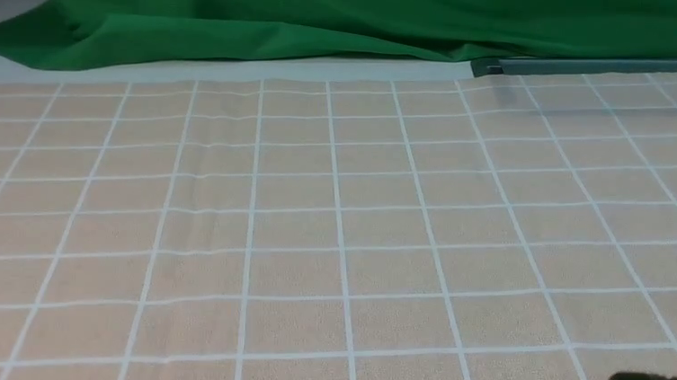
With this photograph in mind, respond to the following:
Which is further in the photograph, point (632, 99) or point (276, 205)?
point (632, 99)

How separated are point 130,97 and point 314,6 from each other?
0.523 feet

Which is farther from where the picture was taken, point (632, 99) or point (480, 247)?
point (632, 99)

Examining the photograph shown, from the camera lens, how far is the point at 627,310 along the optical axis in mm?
374

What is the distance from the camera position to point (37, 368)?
13.35 inches

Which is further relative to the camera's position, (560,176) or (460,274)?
(560,176)

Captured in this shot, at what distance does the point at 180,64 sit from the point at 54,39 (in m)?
0.10

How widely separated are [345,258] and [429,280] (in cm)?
4.5

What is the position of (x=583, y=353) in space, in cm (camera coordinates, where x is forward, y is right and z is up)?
(34.8, 10.7, -7.1)

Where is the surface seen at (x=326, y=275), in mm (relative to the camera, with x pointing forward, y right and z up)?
(396, -6, -42)

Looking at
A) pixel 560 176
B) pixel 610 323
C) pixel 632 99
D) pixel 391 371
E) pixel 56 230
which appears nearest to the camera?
pixel 391 371

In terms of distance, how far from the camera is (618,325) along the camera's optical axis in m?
0.36

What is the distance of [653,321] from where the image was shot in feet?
1.21

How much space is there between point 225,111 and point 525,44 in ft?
0.81

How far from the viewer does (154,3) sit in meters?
0.63

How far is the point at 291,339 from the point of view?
35.6 centimetres

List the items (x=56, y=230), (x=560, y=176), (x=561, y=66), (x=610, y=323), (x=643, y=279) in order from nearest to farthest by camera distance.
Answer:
1. (x=610, y=323)
2. (x=643, y=279)
3. (x=56, y=230)
4. (x=560, y=176)
5. (x=561, y=66)

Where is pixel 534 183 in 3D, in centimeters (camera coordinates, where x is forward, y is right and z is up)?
(47.4, 11.5, 0.4)

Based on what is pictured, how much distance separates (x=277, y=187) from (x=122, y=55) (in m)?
0.22

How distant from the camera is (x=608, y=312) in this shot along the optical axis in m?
0.37

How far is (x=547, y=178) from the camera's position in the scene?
48.0 cm

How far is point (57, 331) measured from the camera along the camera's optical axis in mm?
359

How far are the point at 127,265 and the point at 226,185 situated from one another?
0.09 metres
